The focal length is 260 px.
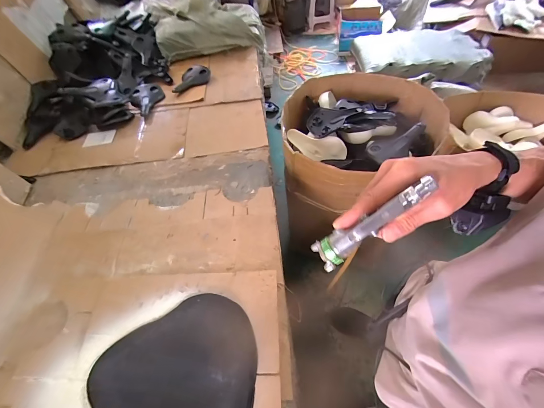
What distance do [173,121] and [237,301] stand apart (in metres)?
0.951

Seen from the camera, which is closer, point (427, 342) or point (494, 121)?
point (427, 342)

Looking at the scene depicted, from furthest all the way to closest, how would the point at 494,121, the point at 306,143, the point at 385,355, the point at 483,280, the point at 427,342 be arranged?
the point at 494,121 > the point at 306,143 > the point at 385,355 > the point at 427,342 > the point at 483,280

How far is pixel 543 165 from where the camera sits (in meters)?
0.307

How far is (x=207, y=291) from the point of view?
0.684 m

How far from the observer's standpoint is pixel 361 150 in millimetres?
1134

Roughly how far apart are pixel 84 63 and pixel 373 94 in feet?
5.117

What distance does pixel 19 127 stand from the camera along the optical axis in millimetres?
1294

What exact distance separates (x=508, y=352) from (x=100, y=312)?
81.9 centimetres

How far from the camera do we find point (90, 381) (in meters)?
0.590

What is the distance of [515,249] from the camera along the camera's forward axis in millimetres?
274

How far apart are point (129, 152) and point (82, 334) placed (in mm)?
754

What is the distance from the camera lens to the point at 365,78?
4.195ft

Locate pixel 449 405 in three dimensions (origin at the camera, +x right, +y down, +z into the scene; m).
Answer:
(0.226, 0.257, 0.327)

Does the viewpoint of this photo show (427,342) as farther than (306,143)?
No

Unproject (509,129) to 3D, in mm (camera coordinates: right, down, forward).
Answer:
(1436, -449, 1553)

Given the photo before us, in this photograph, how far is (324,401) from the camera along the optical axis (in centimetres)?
114.1

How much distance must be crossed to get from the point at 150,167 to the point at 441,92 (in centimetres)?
197.7

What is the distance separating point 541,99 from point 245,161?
1770 mm

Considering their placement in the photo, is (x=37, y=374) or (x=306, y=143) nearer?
(x=37, y=374)

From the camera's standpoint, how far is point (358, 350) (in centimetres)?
127.8

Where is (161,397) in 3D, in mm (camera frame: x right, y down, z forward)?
(-239, 420, 557)

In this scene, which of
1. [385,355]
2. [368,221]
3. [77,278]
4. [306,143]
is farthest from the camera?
[306,143]
